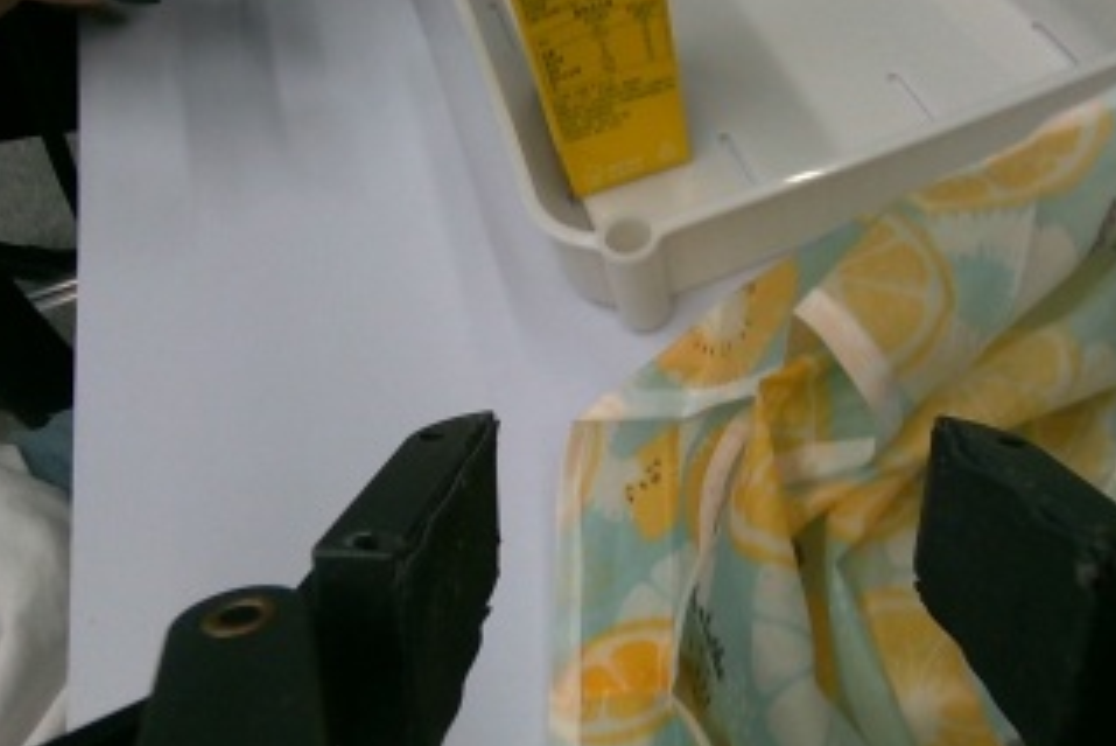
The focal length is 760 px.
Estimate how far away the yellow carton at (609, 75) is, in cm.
22.3
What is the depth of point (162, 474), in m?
0.234
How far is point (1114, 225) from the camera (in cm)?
15.2
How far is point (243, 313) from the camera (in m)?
0.260
